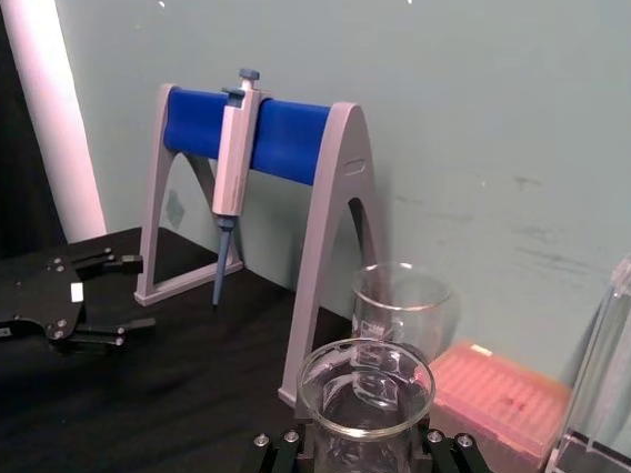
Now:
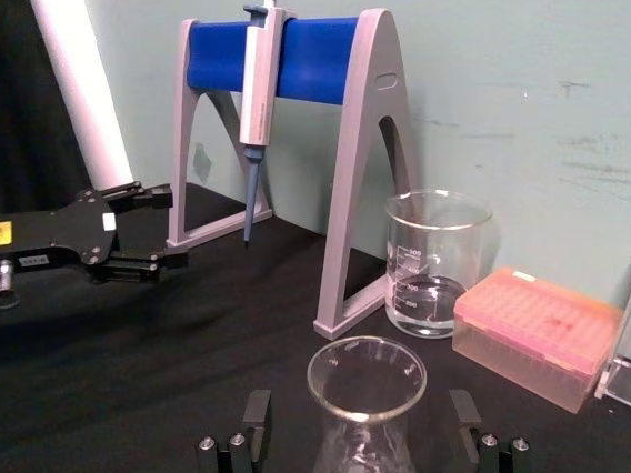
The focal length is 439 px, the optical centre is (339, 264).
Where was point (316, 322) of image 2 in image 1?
[280, 390]
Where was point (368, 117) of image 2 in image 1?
[337, 198]
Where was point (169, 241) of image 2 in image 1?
[137, 294]
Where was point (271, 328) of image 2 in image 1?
[236, 394]
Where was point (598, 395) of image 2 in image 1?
[548, 472]
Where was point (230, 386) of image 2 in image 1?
[191, 460]
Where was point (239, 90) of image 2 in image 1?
[214, 159]
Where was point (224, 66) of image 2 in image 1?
[202, 133]
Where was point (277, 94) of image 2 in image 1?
[251, 167]
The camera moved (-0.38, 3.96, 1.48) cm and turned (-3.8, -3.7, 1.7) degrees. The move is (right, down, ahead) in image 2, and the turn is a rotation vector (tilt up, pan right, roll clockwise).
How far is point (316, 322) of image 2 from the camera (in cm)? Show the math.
Same point in image 1: (280, 390)
Lens distortion: small
With the camera's turn undone = (280, 390) rotated by (3.8, 3.7, -1.7) degrees = (313, 360)
Parallax in y = 360 - 322 = 38 px
Pixels from centre = 360 - 264 = 96 px
Depth = (focal length * move down - pixels from centre * move ahead) / parallax = (439 * 3.96 - 96 * 1.48) / 38 = (1738.44 - 142.08) / 38 = 1596.36 / 38 = 42.0 cm
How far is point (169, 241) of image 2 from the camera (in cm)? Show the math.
Same point in image 1: (137, 294)
Lens distortion: small
With the camera's turn undone = (137, 294) rotated by (3.8, 3.7, -1.7) degrees = (171, 270)
Parallax in y = 270 - 241 = 29 px
Pixels from centre = 270 - 264 = 6 px
Depth = (focal length * move down - pixels from centre * move ahead) / parallax = (439 * 3.96 - 6 * 1.48) / 29 = (1738.44 - 8.88) / 29 = 1729.56 / 29 = 59.6 cm
